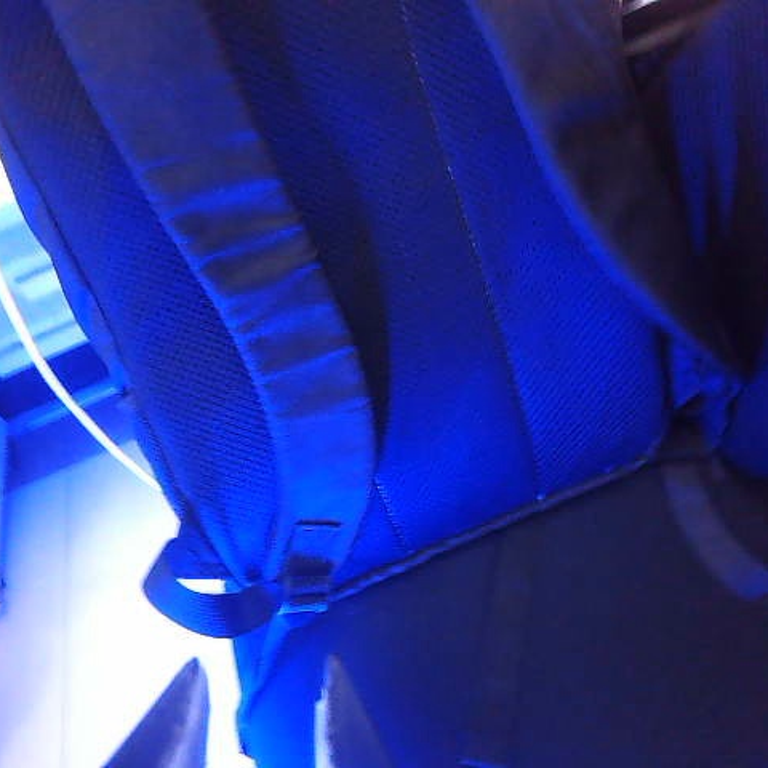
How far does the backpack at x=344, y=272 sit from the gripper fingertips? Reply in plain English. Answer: Close to 296 mm.
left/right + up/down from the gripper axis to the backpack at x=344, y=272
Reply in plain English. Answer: Move 7 mm to the right and 67 mm down.
